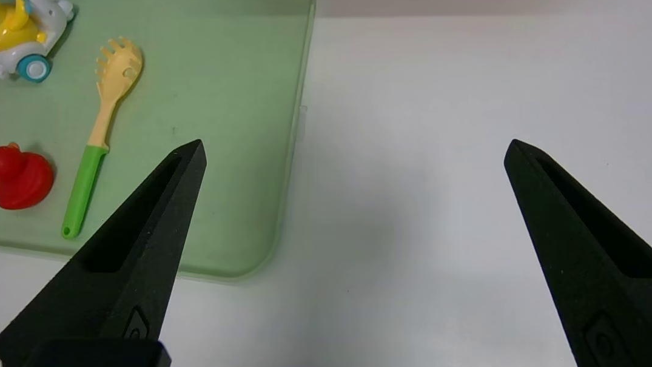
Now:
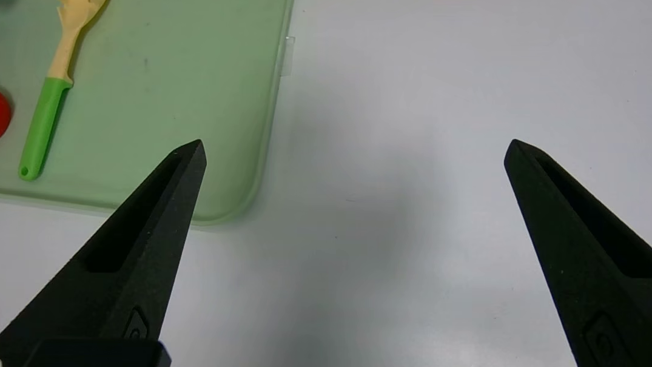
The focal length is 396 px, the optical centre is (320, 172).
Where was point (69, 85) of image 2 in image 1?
[106, 151]
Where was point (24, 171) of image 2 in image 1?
[66, 230]
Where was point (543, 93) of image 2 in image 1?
hidden
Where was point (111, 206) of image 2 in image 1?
hidden
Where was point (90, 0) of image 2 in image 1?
[124, 74]
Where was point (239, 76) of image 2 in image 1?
[258, 141]
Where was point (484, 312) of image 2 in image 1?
[488, 357]
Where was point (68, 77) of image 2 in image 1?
[105, 144]
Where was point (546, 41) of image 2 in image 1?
[533, 103]
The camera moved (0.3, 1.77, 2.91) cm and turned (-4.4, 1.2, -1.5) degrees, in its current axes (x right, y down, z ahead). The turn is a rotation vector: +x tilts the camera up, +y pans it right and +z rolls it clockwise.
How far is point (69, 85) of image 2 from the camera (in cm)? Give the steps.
Match in image 1: (106, 151)
Lens distortion: small
Corrected for the turn = (106, 151) rotated by (4.4, -1.2, 1.5) degrees = (95, 114)
Parallax in y = 114 − 85 = 29 px
Pixels from centre = 114 − 172 = -58 px
Depth = (focal length × move down − pixels from centre × move ahead) / parallax = (396 × 1.77 − (-58) × 2.91) / 29 = (700.92 − (-168.78)) / 29 = 869.7 / 29 = 30.0 cm
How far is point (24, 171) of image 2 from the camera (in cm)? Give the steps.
Match in image 1: (66, 230)
Lens distortion: small
Corrected for the turn = (66, 230) rotated by (4.4, -1.2, 1.5) degrees = (55, 193)
Parallax in x = 55 − 24 = 31 px
Pixels from centre = 55 − 320 = -265 px
Depth = (focal length × move right − pixels from centre × move ahead) / parallax = (396 × 0.3 − (-265) × 2.91) / 31 = (118.8 − (-771.15)) / 31 = 889.95 / 31 = 28.7 cm
